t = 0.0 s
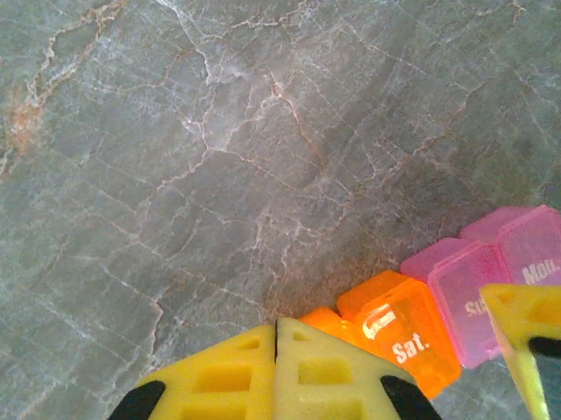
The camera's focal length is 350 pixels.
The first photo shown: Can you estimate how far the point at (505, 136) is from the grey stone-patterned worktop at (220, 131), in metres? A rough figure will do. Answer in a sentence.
That's roughly 0.12 metres.
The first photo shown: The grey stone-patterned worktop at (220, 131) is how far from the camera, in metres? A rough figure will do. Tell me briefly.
0.12 metres or so.
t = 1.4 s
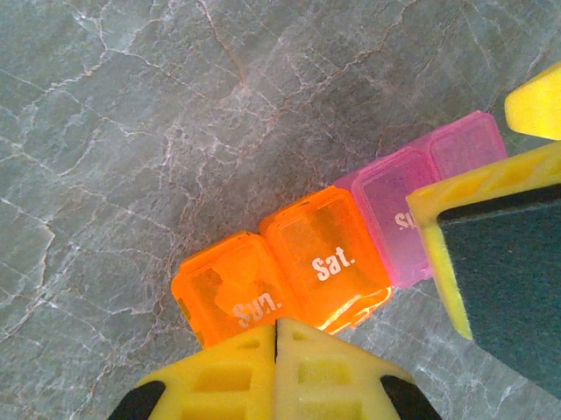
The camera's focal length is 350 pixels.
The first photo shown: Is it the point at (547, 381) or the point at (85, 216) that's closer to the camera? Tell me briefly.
The point at (547, 381).
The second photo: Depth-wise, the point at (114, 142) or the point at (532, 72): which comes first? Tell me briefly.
Looks like the point at (114, 142).
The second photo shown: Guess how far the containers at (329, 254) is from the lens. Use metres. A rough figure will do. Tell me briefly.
Somewhere near 0.10 metres.
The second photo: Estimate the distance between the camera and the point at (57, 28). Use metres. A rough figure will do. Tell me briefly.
Roughly 0.10 metres.
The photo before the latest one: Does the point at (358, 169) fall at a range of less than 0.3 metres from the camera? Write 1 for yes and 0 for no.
1
